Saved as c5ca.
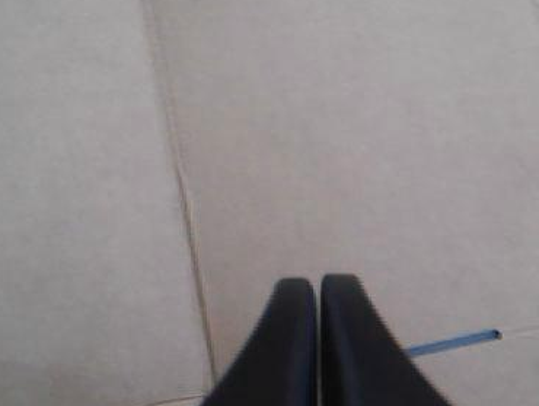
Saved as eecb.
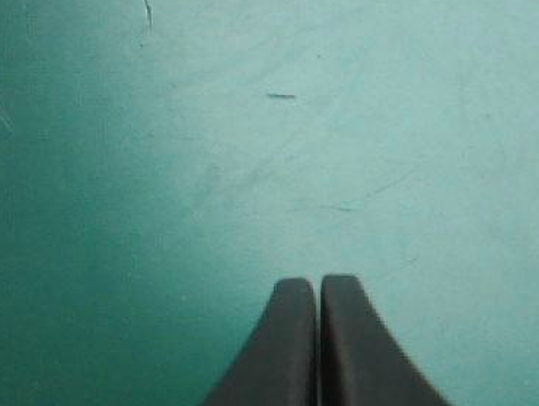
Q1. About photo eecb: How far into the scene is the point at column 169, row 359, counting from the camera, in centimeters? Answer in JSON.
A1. {"result_cm": 21.3}

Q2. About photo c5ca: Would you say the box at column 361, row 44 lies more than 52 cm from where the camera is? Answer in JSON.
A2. {"result": false}

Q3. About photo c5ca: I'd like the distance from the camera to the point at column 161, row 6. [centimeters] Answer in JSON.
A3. {"result_cm": 31.7}

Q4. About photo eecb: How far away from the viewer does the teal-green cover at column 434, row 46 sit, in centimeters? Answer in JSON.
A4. {"result_cm": 23.2}

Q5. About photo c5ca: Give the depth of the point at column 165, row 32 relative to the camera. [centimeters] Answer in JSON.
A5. {"result_cm": 31.5}

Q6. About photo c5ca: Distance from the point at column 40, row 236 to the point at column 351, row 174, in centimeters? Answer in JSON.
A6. {"result_cm": 13.1}

